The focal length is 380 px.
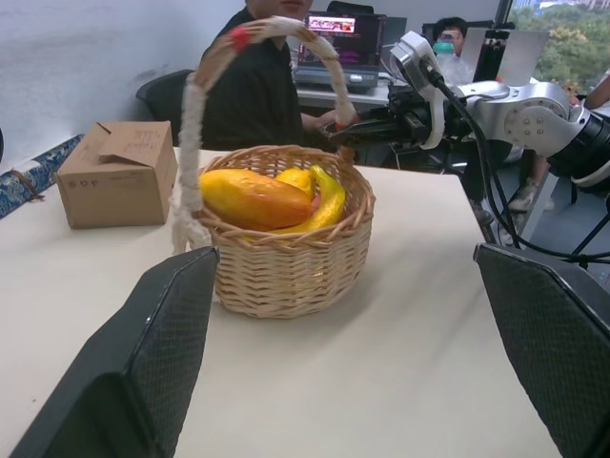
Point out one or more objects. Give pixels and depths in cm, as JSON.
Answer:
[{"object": "basket", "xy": [286, 268], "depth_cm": 33.0}]

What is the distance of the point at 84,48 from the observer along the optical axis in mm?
751

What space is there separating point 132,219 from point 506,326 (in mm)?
514

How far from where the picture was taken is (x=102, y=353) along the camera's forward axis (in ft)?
0.190

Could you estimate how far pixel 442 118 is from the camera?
1.184ft

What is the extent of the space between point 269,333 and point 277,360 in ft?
0.100

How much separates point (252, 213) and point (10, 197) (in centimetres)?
40.0

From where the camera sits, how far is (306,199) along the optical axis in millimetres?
389

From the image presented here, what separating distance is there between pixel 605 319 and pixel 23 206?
674 mm

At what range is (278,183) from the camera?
0.381m

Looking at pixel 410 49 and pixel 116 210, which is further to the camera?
pixel 116 210

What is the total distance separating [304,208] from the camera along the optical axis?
0.382 m

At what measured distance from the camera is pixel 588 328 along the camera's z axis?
0.063 m

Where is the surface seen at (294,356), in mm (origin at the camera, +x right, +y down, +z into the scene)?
(-10, 114, 337)

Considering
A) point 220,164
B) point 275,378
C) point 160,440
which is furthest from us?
point 220,164

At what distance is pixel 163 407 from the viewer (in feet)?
0.209

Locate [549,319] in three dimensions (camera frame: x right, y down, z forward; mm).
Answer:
(47, 17, 71)

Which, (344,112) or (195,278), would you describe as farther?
(344,112)
